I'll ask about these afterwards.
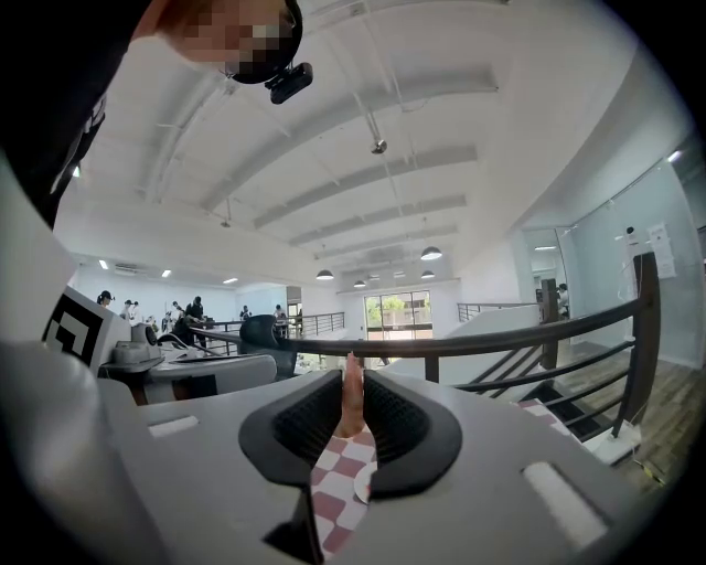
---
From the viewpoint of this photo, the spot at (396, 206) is 13.0 ft away.
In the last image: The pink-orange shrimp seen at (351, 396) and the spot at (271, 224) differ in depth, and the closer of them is the pink-orange shrimp seen at (351, 396).
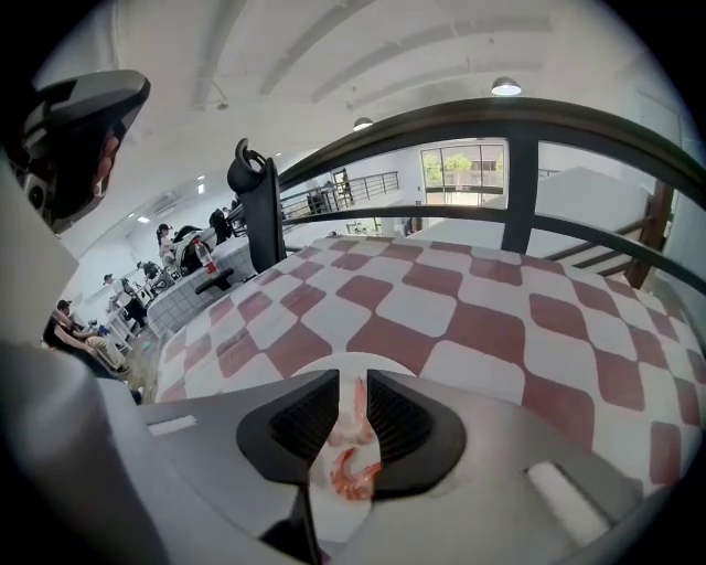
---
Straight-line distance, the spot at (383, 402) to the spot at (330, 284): 0.8 ft.
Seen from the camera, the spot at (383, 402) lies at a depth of 0.3 ft.
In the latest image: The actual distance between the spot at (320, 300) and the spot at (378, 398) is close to 0.7 ft.
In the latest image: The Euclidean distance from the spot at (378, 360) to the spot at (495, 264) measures 0.8 ft.
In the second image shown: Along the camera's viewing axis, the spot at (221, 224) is 5.9 ft out.
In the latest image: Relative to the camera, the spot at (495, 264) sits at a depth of 0.7 ft.
